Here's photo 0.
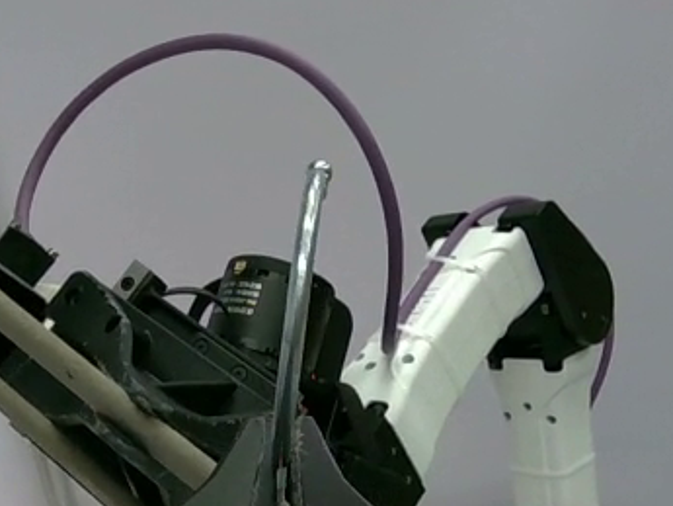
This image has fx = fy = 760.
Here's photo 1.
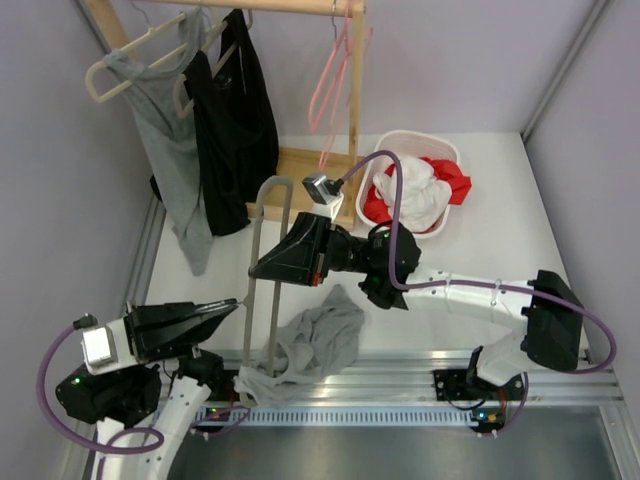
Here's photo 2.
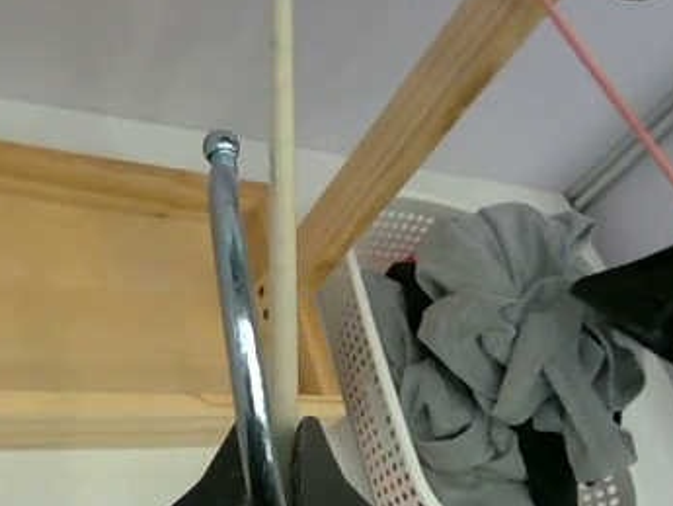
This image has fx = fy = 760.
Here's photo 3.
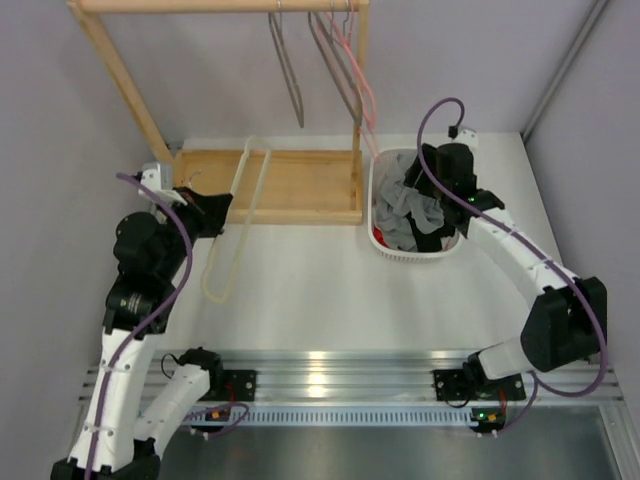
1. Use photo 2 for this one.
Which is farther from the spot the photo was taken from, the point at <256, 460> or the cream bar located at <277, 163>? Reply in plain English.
The cream bar located at <277, 163> is deeper.
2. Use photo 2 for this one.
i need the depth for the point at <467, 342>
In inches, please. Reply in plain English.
22.5 in or so.
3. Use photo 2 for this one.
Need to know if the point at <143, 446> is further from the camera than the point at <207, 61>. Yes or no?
No
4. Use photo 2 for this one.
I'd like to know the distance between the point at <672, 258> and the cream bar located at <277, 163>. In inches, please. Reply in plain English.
Straight line: 14.6 in.
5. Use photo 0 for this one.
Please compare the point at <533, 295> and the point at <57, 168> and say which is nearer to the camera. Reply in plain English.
The point at <533, 295> is closer.
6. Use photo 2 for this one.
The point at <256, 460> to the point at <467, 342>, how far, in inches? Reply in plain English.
About 18.7 in apart.
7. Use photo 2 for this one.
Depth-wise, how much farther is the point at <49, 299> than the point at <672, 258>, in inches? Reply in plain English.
3.1 in.
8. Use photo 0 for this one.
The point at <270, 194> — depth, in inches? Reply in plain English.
It's about 37.2 in away.
